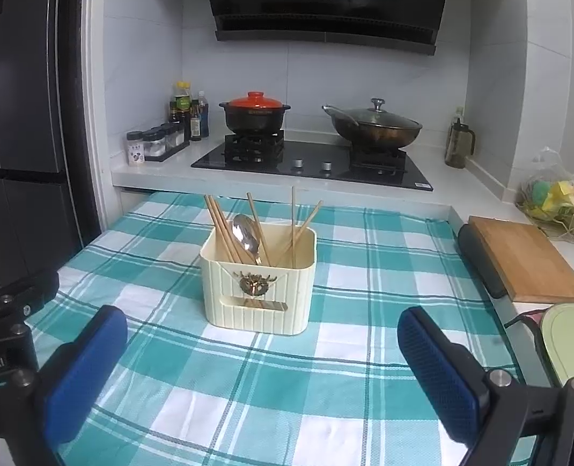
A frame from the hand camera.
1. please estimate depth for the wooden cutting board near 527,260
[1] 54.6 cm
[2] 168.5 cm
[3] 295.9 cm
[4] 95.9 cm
[1]
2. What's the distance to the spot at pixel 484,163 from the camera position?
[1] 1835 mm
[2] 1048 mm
[2]
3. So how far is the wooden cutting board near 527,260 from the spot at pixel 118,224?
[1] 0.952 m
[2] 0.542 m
[1]
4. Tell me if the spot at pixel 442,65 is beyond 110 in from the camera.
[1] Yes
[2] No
[2]
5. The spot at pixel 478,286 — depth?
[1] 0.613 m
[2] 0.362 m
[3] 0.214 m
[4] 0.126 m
[1]
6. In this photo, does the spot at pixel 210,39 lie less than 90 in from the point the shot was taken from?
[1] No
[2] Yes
[2]
